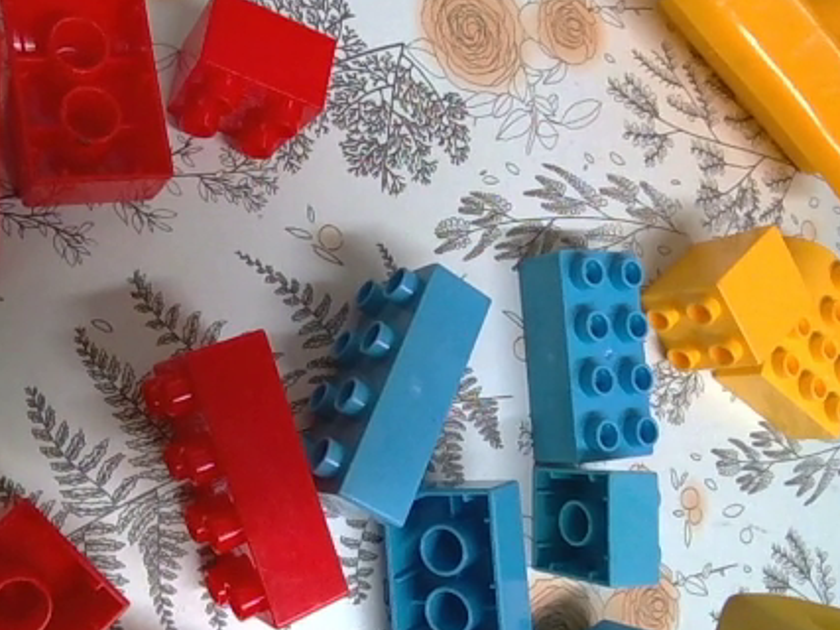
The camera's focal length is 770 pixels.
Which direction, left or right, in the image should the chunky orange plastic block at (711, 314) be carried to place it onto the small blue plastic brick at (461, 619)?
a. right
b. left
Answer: b
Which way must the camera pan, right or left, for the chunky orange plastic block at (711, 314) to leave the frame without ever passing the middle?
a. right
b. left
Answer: b
